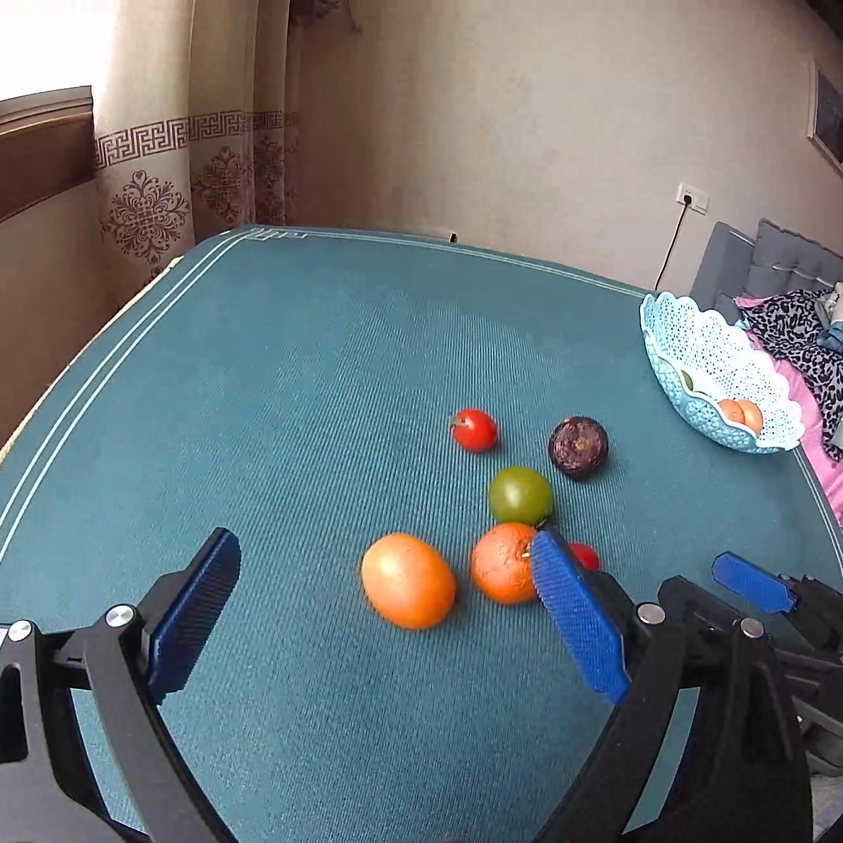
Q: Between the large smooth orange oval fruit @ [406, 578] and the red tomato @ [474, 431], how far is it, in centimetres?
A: ~10.7 centimetres
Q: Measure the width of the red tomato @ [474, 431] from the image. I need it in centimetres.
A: My estimate is 2.7 centimetres.
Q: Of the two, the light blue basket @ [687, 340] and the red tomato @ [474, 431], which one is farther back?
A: The light blue basket is the farther one.
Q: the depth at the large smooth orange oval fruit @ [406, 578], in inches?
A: About 6.1 inches from the camera.
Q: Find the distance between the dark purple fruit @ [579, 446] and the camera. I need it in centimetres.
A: I'd say 22.9 centimetres.
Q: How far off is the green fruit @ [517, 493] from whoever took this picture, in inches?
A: The camera is 7.6 inches from the green fruit @ [517, 493].
